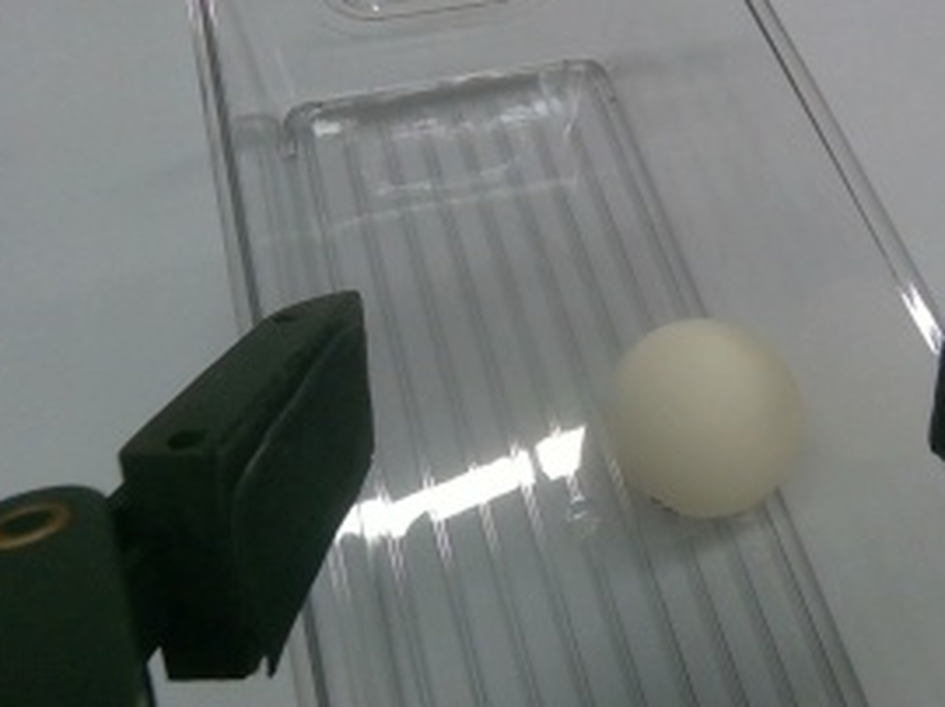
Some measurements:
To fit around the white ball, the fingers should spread 3.9 cm.
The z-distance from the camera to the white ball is 14.4 cm.
